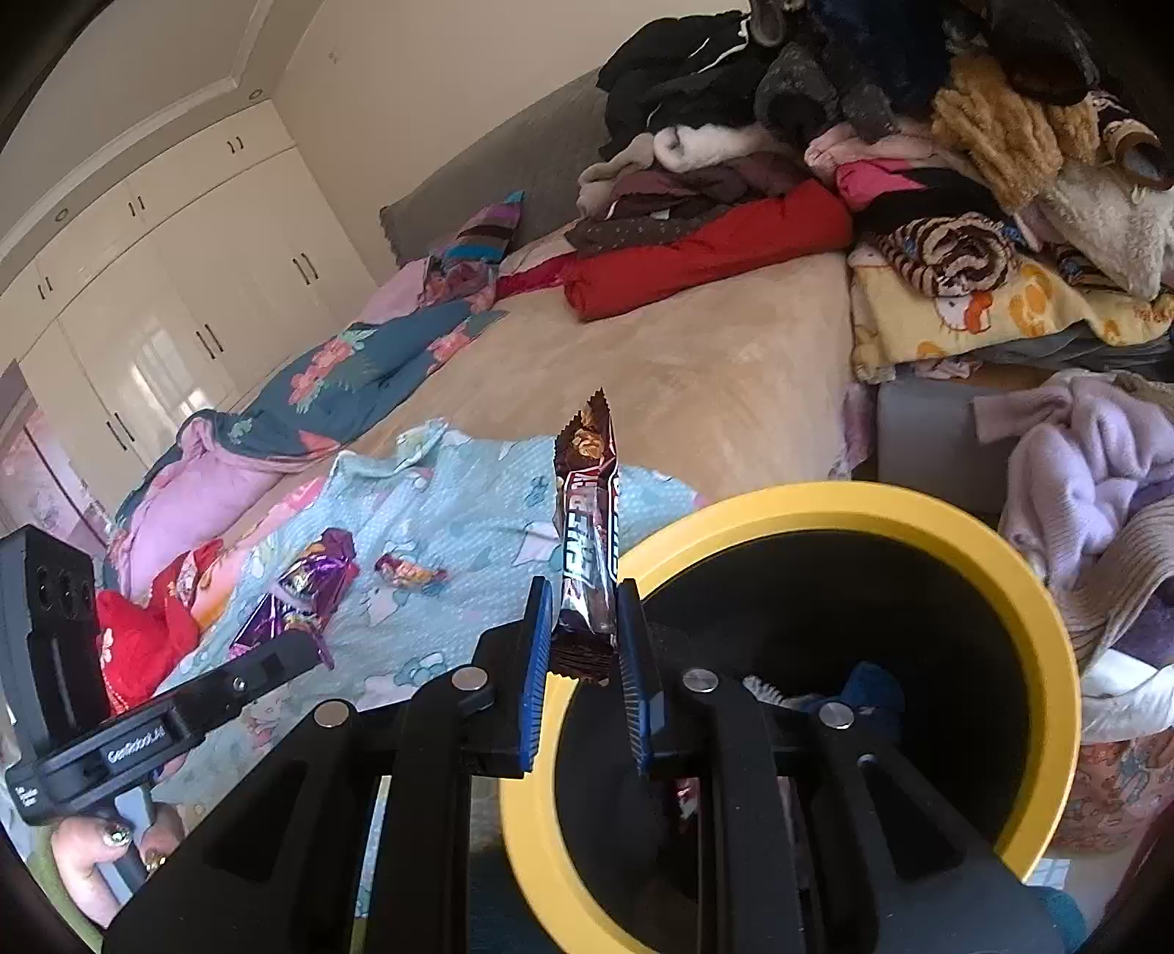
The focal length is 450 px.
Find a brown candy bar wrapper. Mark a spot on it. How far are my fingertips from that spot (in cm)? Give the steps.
Where the fingertips would meet: pixel (587, 605), depth ≈ 12.9 cm
Brown candy bar wrapper: pixel (585, 448), depth ≈ 14.4 cm
Ahead = object depth − fingertip depth = 14.4 − 12.9 = 1.5 cm
Right of the fingertips ≈ -0.1 cm
Down from the fingertips ≈ -4.7 cm
Straight-line distance = √(ahead² + right² + down²) = √(1.5² + (-0.1)² + (-4.7)²) = 4.9 cm
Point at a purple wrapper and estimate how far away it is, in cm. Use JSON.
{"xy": [303, 597], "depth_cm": 16.6}
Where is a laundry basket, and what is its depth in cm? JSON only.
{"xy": [792, 584], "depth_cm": 25.8}
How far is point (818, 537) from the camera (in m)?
0.233
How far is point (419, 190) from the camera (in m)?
1.730
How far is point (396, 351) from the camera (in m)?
0.976
